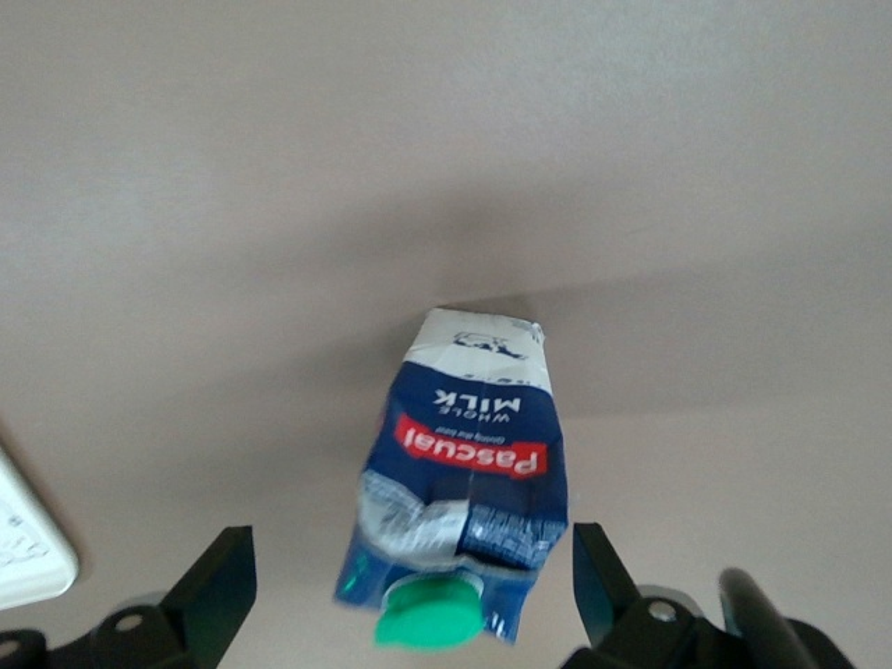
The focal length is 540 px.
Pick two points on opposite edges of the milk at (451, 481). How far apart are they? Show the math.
Actual span ≈ 6.8 cm
Edges: (367, 463), (568, 508)
Apparent span = sqrt((568 - 367)^2 + (508 - 463)^2) = 206 px
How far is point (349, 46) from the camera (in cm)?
30.3
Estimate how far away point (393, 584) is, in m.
0.172
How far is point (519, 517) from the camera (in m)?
0.165
